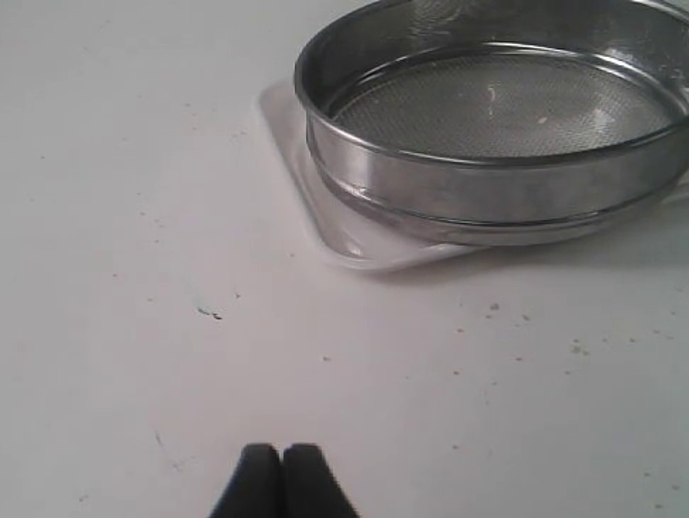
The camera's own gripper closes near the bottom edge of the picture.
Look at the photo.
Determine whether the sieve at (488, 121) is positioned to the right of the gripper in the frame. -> Yes
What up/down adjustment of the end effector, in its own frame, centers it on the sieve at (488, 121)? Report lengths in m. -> Up 0.031 m.
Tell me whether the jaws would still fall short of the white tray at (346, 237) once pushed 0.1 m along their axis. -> Yes
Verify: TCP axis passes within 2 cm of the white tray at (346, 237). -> No
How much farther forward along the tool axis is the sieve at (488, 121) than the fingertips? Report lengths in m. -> 0.315 m.
